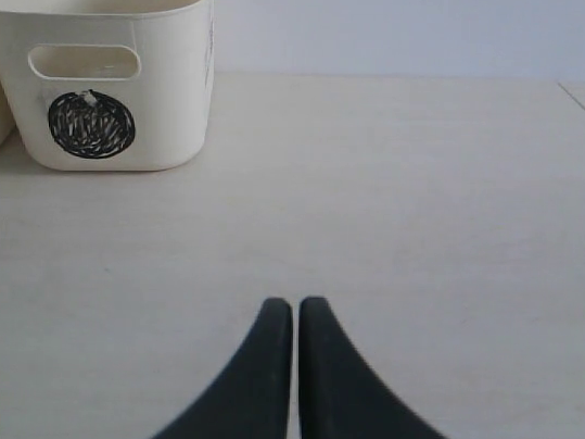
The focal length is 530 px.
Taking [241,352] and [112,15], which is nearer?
[241,352]

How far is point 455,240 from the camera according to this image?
0.42 metres

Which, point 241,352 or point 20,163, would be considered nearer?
point 241,352

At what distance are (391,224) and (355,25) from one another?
30.2 centimetres

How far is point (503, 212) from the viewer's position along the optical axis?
0.45 m

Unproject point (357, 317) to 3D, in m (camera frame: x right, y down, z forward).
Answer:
(0.043, 0.064, 0.354)

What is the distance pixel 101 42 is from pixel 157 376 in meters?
0.24

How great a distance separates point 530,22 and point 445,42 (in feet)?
0.33

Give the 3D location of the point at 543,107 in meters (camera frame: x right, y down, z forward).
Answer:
(0.289, -0.130, 0.609)

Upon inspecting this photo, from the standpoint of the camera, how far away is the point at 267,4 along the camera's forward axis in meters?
0.61

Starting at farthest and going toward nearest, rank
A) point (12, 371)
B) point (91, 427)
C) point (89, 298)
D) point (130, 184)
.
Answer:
point (130, 184) > point (89, 298) > point (12, 371) > point (91, 427)

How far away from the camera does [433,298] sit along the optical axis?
0.37m

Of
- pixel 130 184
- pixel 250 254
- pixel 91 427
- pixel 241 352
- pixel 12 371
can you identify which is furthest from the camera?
pixel 130 184

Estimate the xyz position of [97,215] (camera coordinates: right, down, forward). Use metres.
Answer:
(-0.155, -0.003, 0.431)

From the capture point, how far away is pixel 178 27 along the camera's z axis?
40.1cm

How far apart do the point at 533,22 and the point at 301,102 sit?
0.964ft

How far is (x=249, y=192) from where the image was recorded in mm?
460

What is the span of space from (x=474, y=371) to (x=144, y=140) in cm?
31.1

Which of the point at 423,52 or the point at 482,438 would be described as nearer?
the point at 482,438

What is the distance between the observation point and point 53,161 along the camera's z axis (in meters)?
0.47

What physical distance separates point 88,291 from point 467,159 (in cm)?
35.6

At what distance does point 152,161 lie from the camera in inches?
18.50

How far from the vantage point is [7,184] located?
1.510ft
